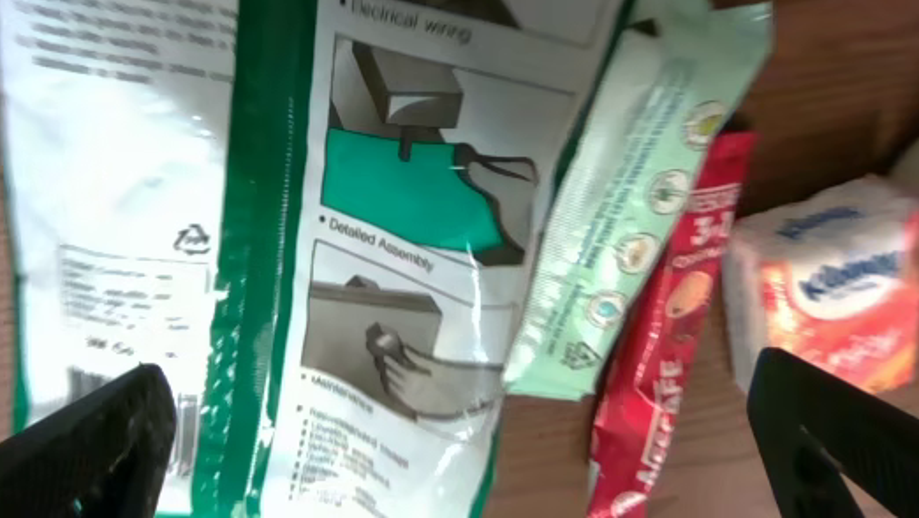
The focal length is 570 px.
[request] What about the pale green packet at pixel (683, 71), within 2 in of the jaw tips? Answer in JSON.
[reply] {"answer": false}
